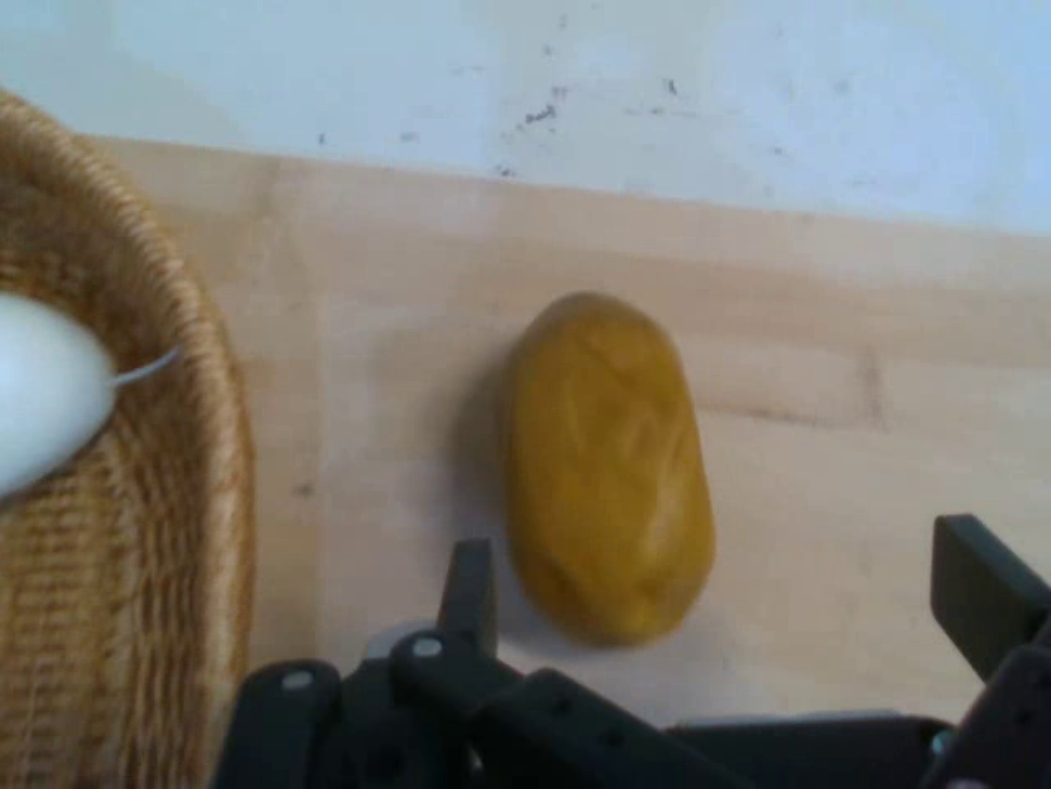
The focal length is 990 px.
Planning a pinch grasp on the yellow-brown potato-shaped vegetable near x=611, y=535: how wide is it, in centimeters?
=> 4.7
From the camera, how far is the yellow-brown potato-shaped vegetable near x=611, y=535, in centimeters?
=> 22.6
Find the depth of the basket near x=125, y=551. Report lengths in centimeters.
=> 26.9
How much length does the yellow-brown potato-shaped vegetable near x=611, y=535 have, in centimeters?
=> 8.9
